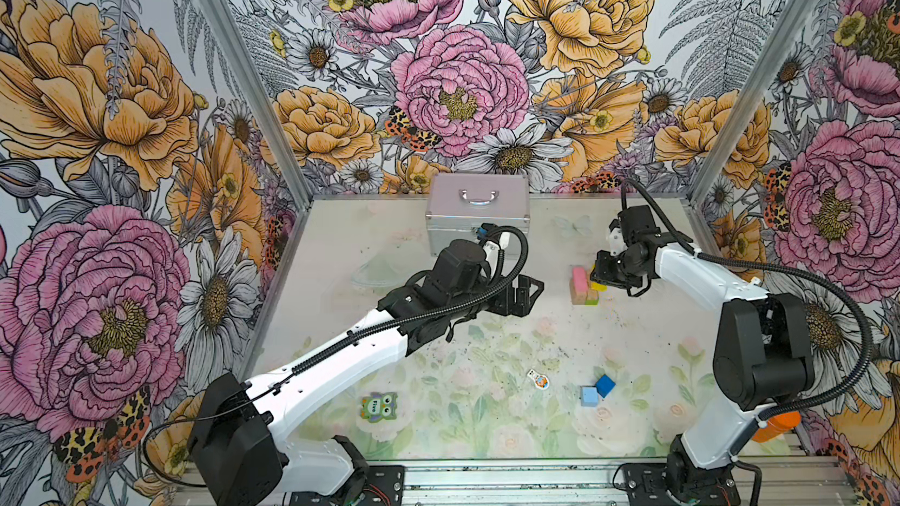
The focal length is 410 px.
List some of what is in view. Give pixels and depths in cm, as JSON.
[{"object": "dark blue wood cube", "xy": [604, 385], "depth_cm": 86.1}, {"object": "small orange white toy", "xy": [542, 381], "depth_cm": 86.9}, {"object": "aluminium front rail", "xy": [441, 505], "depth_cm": 74.7}]
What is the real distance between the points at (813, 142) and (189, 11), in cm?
126.3
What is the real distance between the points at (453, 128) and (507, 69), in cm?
21.3
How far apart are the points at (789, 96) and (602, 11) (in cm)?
45.4
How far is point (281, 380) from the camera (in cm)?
44.6
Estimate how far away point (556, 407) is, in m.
0.851
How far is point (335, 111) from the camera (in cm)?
105.5
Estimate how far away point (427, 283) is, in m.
0.595
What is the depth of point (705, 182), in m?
1.215
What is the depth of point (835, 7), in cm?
78.4
